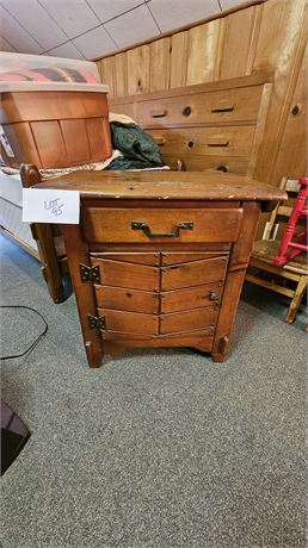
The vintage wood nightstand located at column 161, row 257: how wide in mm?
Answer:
588 mm.
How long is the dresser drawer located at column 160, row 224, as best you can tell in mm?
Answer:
373 mm.
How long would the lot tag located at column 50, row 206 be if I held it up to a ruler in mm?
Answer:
121 mm.
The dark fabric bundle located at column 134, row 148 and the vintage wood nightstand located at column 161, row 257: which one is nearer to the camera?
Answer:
The vintage wood nightstand.
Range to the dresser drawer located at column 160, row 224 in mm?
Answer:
654 mm.
